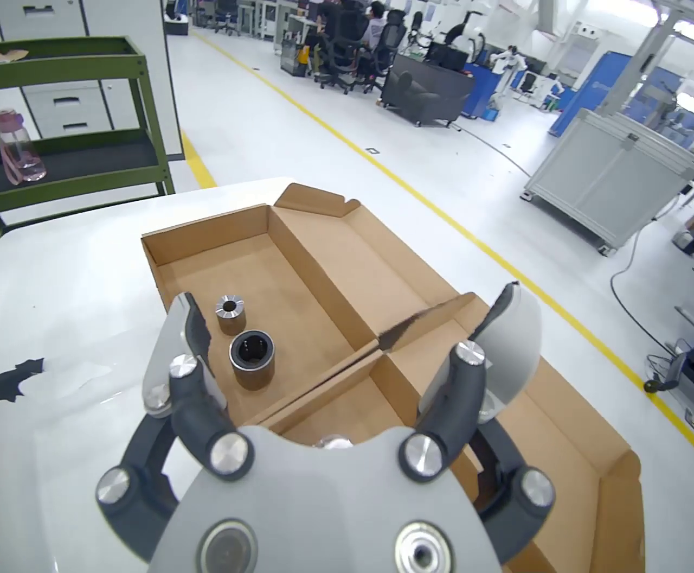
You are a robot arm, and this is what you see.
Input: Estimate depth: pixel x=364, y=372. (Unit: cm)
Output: 33.4 cm
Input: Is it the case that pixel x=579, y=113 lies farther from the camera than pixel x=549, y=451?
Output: yes
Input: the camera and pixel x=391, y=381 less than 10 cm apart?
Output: no
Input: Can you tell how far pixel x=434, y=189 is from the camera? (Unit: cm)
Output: 202.0 cm
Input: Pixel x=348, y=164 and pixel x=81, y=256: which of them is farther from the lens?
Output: pixel x=348, y=164
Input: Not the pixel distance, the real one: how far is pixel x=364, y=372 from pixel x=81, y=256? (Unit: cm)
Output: 49.3 cm
